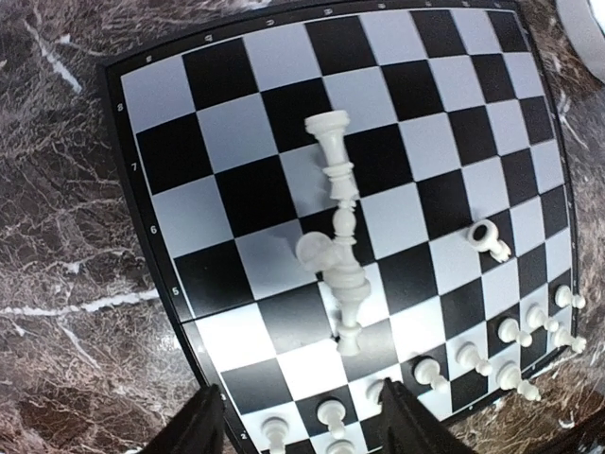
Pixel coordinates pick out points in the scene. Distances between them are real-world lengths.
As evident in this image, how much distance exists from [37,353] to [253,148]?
0.194 metres

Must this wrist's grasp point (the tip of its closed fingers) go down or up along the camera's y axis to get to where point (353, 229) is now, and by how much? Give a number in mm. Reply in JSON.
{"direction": "up", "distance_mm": 53}

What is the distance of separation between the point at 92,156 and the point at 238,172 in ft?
0.285

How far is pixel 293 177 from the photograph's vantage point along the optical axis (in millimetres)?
151

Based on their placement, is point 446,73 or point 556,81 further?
point 556,81

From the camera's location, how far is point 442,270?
0.542 ft

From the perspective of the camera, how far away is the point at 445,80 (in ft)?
0.508

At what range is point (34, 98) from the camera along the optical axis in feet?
0.467

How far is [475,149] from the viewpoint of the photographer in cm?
16.1

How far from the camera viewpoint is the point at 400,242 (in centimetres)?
16.0

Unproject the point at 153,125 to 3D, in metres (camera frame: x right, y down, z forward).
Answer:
(-0.067, -0.049, 0.140)

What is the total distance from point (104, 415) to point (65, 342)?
57mm

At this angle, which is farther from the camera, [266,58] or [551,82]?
[551,82]

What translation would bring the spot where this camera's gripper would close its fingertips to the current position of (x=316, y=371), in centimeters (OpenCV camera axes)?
(0.9, 2.3, 7.0)

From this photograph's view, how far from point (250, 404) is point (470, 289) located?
142mm

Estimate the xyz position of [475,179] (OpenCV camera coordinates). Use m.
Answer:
(0.102, -0.028, 0.163)

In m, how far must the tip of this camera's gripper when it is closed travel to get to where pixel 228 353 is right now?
0.074

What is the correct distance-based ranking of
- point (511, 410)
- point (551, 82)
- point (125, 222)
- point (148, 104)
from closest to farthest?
point (148, 104), point (125, 222), point (551, 82), point (511, 410)

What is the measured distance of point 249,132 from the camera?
146 millimetres

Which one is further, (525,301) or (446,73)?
(525,301)

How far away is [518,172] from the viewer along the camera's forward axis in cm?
16.7

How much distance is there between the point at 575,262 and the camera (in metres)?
0.183

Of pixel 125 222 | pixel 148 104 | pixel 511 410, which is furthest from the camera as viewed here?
pixel 511 410

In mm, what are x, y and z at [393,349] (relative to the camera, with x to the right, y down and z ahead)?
(55, 67, 167)

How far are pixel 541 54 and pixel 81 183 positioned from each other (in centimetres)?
33.5

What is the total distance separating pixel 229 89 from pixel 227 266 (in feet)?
0.276

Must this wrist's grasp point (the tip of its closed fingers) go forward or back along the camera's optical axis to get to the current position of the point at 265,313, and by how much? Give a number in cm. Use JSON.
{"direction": "forward", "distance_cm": 6.4}
